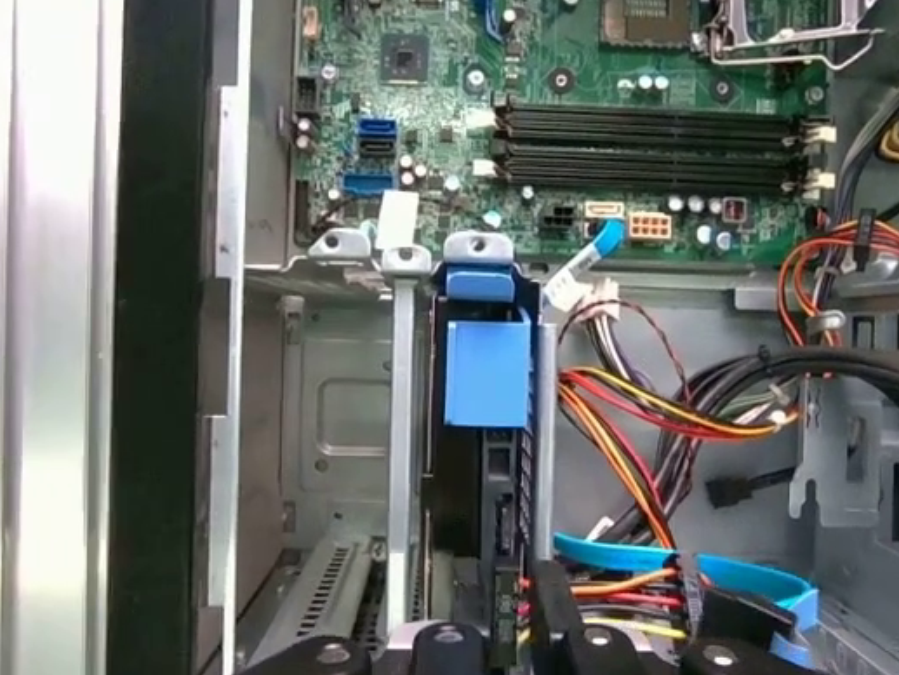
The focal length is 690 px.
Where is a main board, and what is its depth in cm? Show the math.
Position in the image: (499, 65)
Edges: (300, 73), (825, 83)
Size in pixels = √((825 − 300)² + (83 − 73)²) = 525 px
True size ≈ 24.5 cm
Distance = focal length × true size / size in pixels = 690 × 24.5 / 525 = 32.2 cm
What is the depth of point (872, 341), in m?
0.28
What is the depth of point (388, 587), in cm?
17.5
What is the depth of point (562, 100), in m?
0.32
